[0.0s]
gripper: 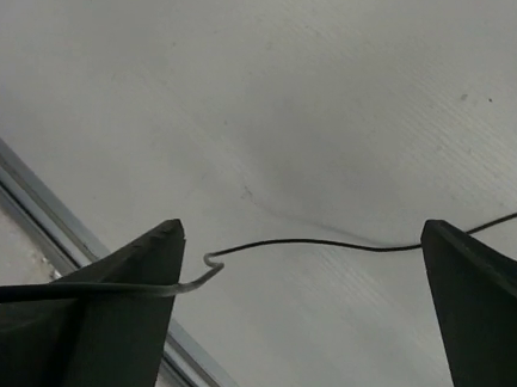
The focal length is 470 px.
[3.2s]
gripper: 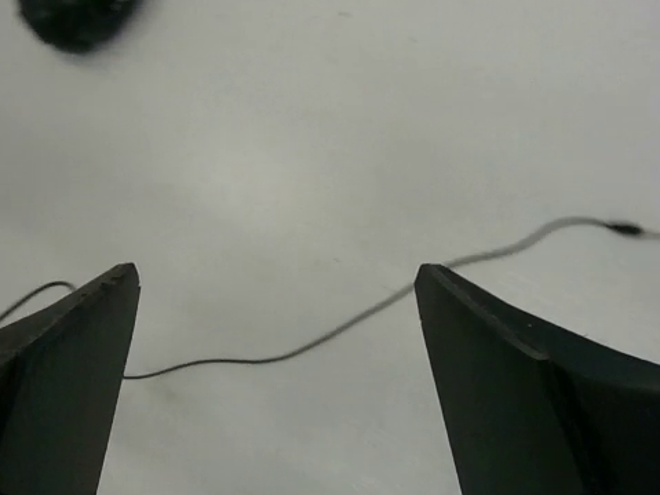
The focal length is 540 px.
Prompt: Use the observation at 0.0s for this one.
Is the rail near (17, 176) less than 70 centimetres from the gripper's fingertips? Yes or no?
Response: yes

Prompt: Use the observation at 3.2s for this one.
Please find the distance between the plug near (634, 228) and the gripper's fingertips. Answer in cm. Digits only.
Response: 35

